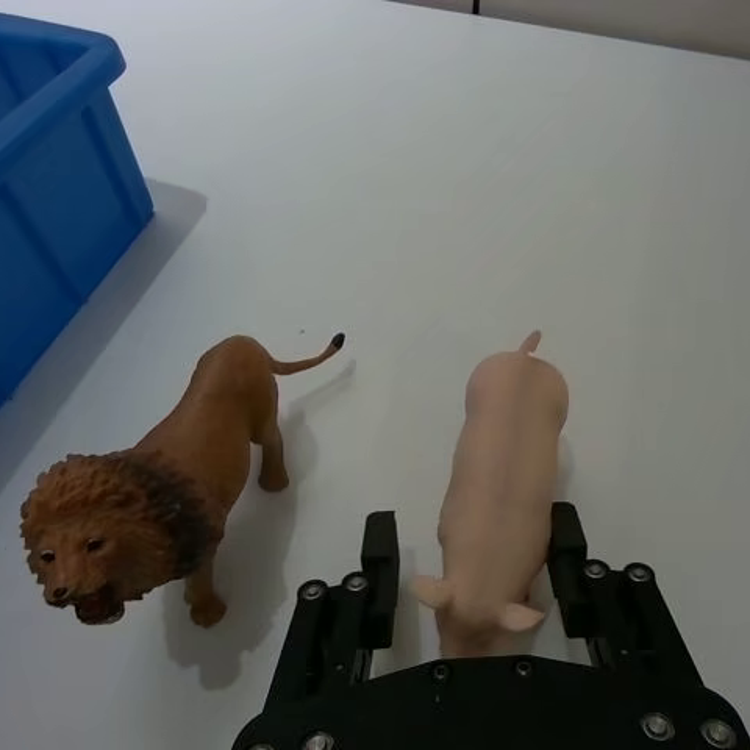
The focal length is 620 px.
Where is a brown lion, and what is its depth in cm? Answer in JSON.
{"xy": [124, 522], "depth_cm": 12.2}
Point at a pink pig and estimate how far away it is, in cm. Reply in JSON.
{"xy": [499, 496], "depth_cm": 15.8}
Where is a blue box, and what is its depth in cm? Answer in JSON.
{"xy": [52, 191], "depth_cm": 20.9}
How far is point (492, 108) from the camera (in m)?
0.339
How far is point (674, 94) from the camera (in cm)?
35.3
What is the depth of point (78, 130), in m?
0.216
